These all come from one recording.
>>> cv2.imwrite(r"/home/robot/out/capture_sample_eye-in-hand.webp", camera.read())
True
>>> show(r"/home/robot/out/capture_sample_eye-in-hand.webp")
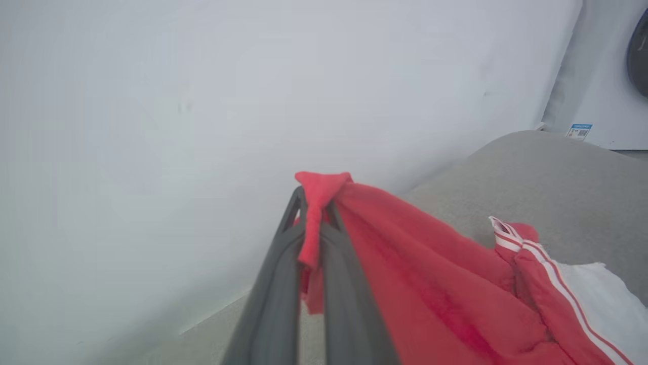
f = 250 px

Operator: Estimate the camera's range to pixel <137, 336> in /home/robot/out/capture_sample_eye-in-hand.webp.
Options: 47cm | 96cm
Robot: 47cm
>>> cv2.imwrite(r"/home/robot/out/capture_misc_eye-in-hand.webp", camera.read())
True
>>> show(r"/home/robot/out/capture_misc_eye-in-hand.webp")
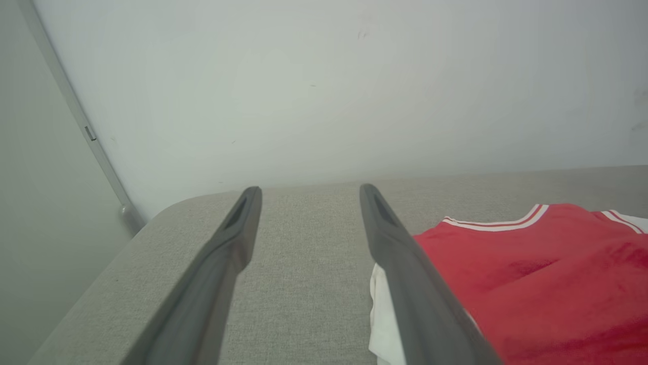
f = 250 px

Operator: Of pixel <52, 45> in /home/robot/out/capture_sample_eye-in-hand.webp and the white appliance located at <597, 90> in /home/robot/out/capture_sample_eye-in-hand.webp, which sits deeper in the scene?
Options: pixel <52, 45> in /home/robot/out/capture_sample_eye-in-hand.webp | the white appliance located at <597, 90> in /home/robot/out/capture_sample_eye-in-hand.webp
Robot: the white appliance located at <597, 90> in /home/robot/out/capture_sample_eye-in-hand.webp
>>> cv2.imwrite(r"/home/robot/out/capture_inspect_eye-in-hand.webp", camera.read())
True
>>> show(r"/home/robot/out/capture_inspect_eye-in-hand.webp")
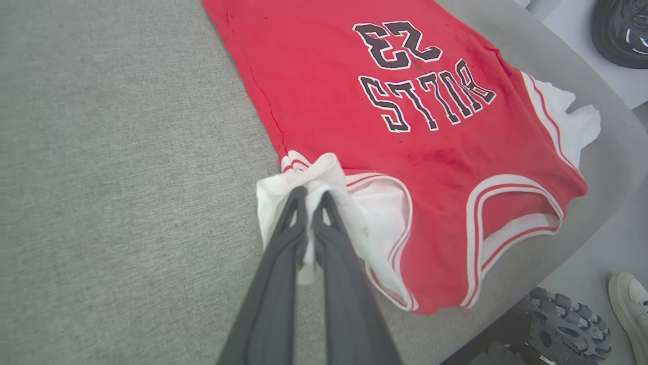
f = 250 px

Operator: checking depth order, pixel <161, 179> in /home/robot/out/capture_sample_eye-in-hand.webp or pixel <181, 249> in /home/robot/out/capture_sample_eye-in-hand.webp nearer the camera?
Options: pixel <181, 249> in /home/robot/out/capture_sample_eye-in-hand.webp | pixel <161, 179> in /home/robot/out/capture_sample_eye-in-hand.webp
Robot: pixel <161, 179> in /home/robot/out/capture_sample_eye-in-hand.webp
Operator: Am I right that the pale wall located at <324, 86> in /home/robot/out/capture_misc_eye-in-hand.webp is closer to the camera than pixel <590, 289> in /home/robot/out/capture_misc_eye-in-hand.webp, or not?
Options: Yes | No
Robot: No
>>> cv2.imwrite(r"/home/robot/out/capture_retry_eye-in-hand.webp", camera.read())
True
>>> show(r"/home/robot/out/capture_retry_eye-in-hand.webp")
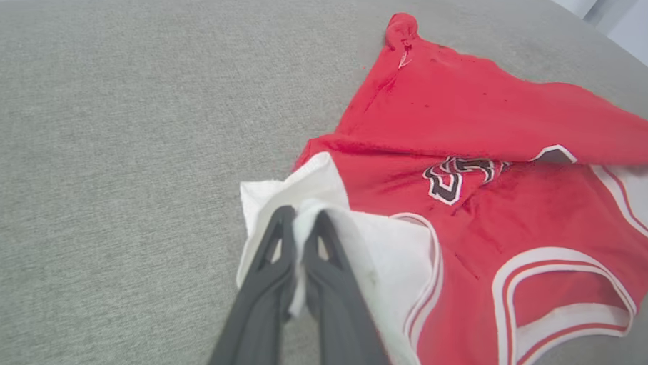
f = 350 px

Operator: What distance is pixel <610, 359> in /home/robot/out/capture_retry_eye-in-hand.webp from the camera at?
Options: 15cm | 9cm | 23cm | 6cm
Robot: 23cm
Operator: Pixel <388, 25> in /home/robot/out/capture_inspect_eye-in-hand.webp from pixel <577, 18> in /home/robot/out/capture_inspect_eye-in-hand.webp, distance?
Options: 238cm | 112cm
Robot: 112cm
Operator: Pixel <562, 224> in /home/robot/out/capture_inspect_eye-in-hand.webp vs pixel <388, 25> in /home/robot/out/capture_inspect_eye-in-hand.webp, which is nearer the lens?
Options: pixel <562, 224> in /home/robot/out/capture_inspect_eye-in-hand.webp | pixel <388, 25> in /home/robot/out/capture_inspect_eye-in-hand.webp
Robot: pixel <562, 224> in /home/robot/out/capture_inspect_eye-in-hand.webp
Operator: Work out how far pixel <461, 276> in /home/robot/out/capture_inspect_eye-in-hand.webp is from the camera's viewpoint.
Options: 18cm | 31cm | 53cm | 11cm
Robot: 18cm
